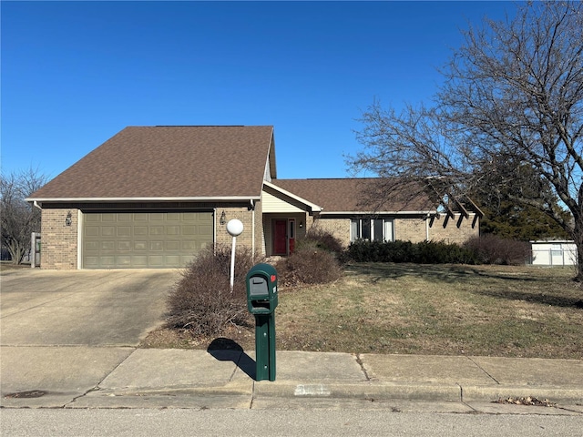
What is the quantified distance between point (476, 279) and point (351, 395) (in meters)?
10.5

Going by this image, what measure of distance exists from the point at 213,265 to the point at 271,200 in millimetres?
10624

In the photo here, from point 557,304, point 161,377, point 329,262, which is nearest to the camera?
point 161,377

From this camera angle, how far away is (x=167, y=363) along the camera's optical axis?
5828mm

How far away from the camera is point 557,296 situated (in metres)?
10.5

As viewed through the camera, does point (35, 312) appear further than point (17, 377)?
Yes

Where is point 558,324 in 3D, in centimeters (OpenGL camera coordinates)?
(481, -191, -779)

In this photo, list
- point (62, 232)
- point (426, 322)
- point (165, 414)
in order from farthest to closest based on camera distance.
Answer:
point (62, 232)
point (426, 322)
point (165, 414)

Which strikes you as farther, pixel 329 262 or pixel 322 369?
pixel 329 262

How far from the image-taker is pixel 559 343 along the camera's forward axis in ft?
22.0

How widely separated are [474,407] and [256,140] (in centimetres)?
1682

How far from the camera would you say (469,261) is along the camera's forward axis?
20.2 metres

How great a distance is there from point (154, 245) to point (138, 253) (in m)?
0.64

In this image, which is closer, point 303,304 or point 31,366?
point 31,366

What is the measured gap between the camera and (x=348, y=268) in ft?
55.8

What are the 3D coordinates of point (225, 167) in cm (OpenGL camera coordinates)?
(-263, 201, -1727)

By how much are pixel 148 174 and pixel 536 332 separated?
1390cm

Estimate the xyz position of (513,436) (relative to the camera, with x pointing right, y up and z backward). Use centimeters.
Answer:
(204, -200, -398)

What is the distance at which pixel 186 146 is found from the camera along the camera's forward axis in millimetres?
19516

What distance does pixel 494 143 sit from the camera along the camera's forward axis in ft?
39.9

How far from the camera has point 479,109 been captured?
12133 millimetres

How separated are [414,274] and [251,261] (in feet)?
25.8

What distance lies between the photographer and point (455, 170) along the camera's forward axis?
12492 millimetres
